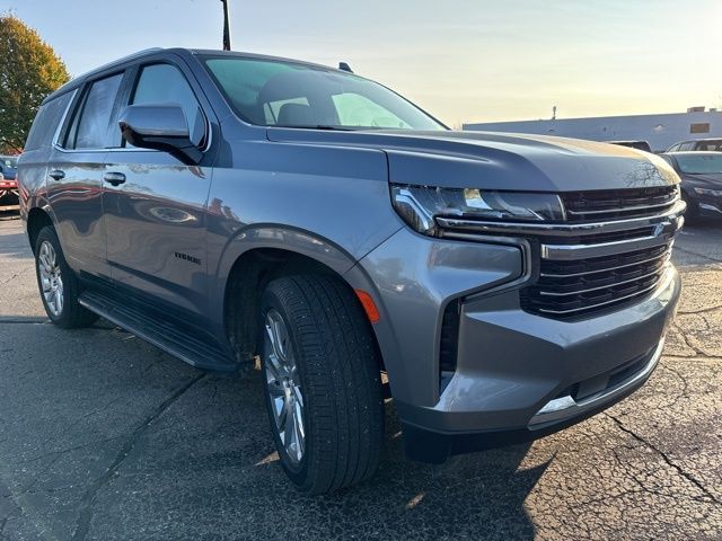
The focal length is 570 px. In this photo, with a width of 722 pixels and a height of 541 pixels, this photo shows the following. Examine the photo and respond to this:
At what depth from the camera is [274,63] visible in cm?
353

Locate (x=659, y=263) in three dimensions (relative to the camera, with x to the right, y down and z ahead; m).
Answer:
(1.27, -0.03, 2.43)

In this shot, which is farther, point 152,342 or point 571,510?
point 152,342

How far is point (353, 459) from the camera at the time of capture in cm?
219

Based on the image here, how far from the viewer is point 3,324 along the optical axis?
17.1 ft

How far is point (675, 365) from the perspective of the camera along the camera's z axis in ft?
12.6

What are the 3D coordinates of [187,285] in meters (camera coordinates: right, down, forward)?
(-0.91, 0.08, 3.00)

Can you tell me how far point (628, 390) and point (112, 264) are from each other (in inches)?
125

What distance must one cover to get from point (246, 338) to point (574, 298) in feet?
5.30

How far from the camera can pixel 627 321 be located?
2115 millimetres

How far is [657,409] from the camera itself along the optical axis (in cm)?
319

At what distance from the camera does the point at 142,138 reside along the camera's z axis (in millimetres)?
2777

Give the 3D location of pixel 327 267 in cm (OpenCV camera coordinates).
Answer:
(-13, -1, 229)

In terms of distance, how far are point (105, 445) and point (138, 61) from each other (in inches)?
92.8

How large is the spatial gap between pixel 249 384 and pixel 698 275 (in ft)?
17.7

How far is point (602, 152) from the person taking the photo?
2.23 m

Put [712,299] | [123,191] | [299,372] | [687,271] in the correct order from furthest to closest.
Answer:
[687,271]
[712,299]
[123,191]
[299,372]

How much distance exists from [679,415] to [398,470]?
1.65 metres

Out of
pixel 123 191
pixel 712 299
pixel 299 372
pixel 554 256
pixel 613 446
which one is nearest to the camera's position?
pixel 554 256

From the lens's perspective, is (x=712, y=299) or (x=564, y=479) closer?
(x=564, y=479)

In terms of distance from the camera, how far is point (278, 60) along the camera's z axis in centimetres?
362

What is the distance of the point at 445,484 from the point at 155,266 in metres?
1.97

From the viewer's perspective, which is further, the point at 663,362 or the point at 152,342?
the point at 663,362
